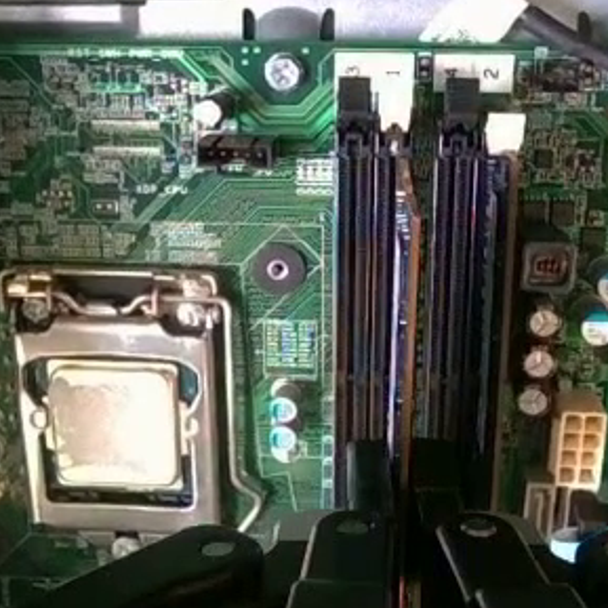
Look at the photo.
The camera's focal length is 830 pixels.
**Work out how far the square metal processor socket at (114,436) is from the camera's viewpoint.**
approximately 0.193 metres

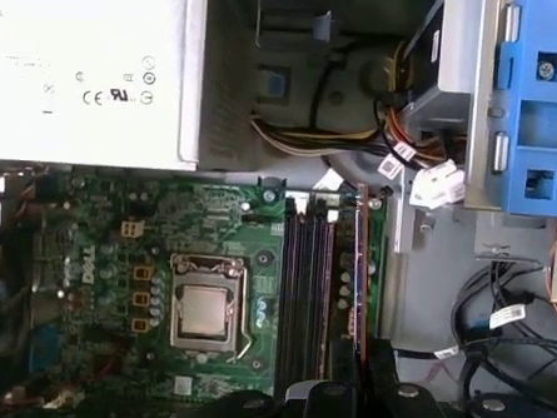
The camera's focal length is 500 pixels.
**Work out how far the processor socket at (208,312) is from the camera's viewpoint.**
approximately 0.340 metres

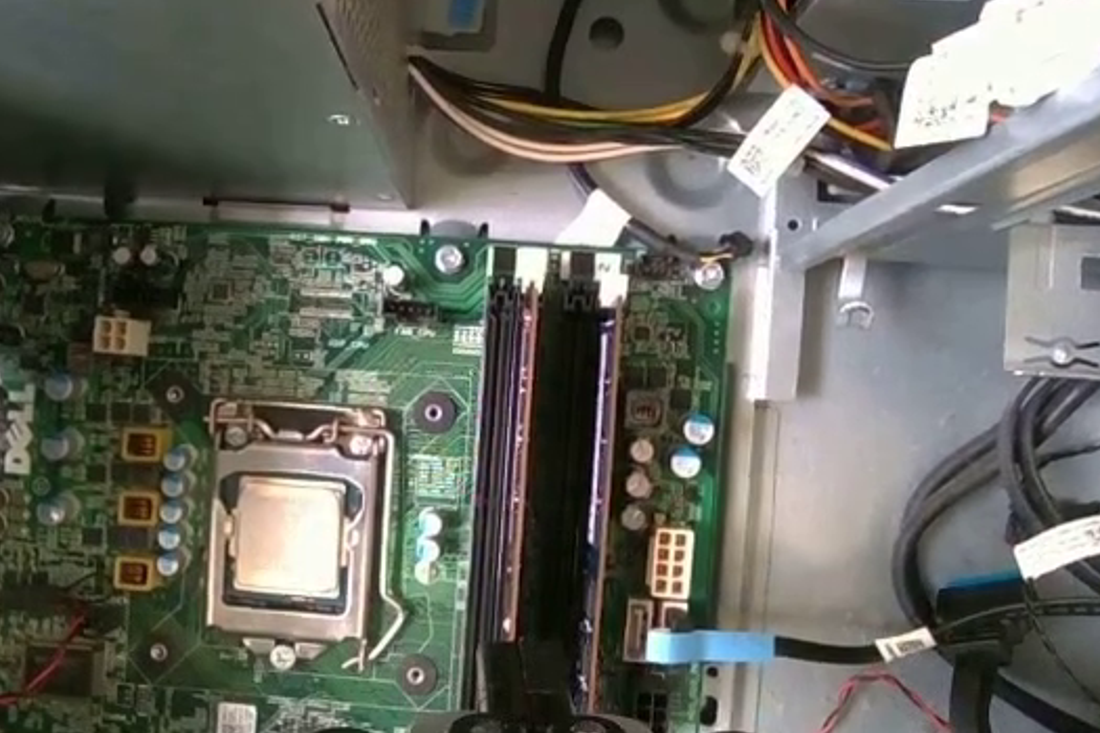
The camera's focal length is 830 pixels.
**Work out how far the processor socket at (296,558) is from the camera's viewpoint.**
approximately 0.233 metres

